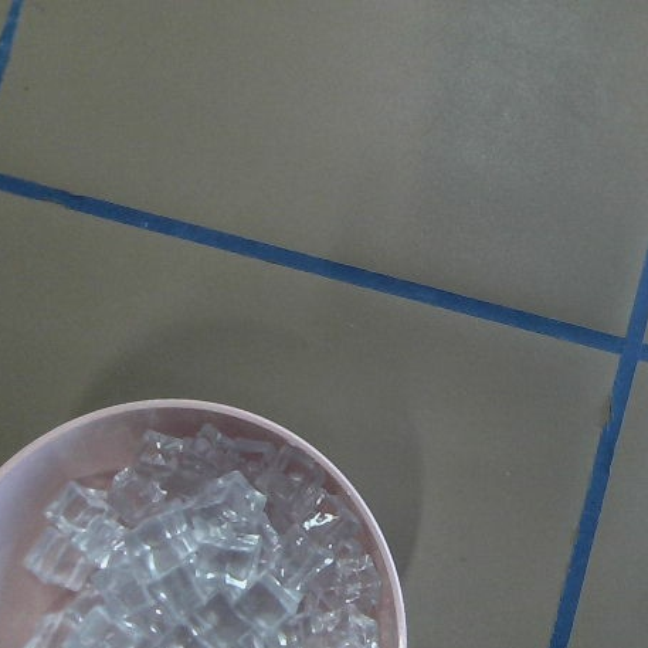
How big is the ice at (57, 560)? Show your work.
True size ≈ 3.0 cm
Opposite edges: (34, 544), (85, 579)
Size in pixels = √((85 − 34)² + (579 − 544)²) = 62 px
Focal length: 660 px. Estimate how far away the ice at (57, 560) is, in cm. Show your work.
Depth = focal length × true size ÷ size in pixels = 660 × 3.0 ÷ 62 = 31.9 cm
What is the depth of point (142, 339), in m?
0.377
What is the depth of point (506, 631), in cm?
36.4
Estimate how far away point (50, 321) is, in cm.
37.7
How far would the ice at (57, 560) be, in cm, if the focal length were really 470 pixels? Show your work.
Depth = focal length × true size ÷ size in pixels = 470 × 3.0 ÷ 62 = 22.7 cm
